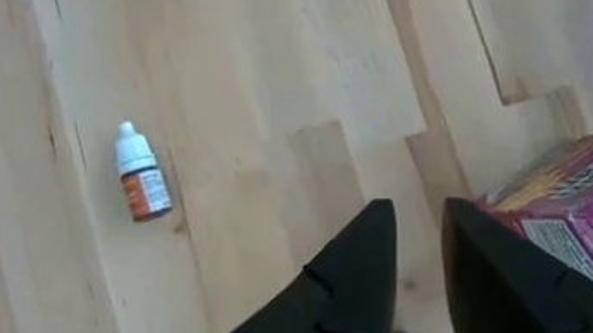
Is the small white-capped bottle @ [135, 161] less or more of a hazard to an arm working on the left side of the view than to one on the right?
more
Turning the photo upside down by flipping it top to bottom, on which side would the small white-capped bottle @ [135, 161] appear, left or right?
left
